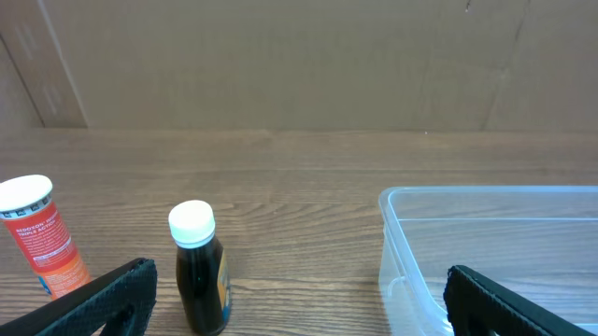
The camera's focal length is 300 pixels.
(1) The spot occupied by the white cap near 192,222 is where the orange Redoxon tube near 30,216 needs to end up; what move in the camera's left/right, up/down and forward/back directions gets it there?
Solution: 3.8 inches right; 0.2 inches down; 0.6 inches forward.
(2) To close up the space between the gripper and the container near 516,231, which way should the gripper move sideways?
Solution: Right.
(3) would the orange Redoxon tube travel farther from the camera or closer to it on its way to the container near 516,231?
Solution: Farther.
